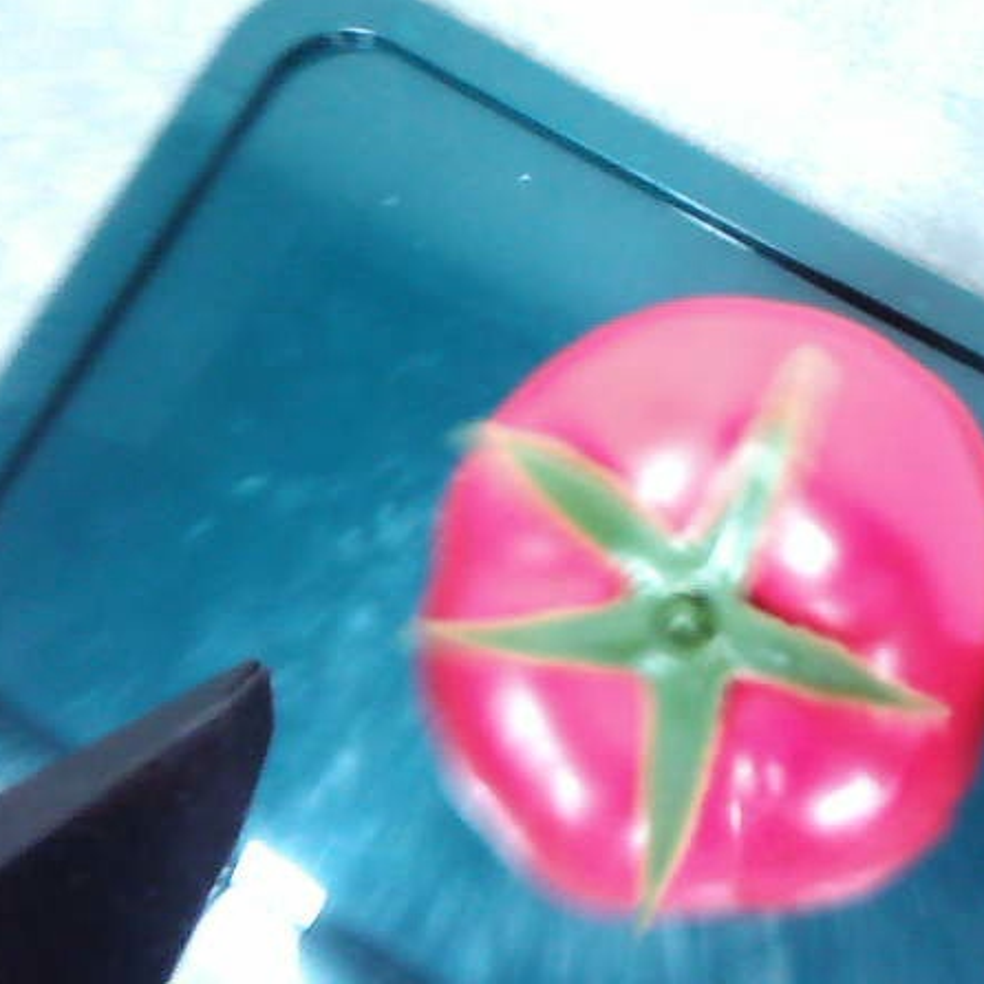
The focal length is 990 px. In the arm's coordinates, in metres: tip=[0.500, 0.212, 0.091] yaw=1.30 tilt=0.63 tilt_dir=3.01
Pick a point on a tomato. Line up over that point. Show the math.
Tomato: pixel (720, 612)
Going straight down, the gripper lands at: (645, 690)
Error right in the image ≈ 0.009 m
Error up in the image ≈ 0.008 m
Image right, in the arm's axes = (cos(yaw), sin(yaw)) = (cos(1.30), sin(1.30)) = (0.267, 0.964)
Image up, in the arm's axes = (-sin(yaw), cos(yaw)) = (-0.964, 0.267)
Move = error right × image right + error up × image up = 0.009 × (0.267, 0.964) + 0.008 × (-0.964, 0.267) = (-0.005, 0.011) m
Goal = tip + move = (0.500, 0.212) + (-0.005, 0.011) = (0.495, 0.223) m
Length of the move = √((-0.005)² + 0.011²) = 0.012 m
Lined up already (within 0.02 m)? 0.012 < 0.02, so yes
